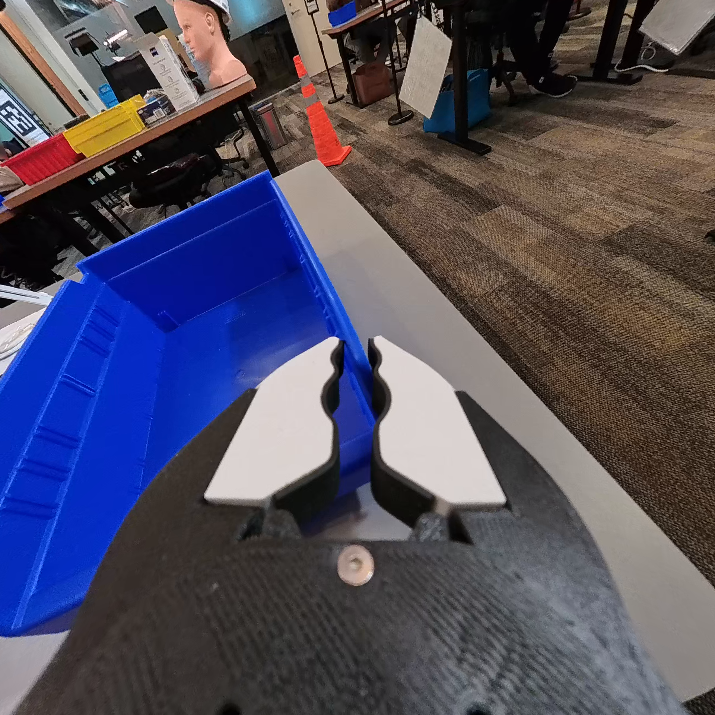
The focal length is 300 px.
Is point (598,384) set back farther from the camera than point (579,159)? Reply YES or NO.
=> NO
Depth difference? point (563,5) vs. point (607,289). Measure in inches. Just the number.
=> 31.8
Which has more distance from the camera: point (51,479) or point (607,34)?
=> point (607,34)
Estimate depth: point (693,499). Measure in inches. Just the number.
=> 25.9
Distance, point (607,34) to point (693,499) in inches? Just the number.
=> 108.5
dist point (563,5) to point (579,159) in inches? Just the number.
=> 46.1
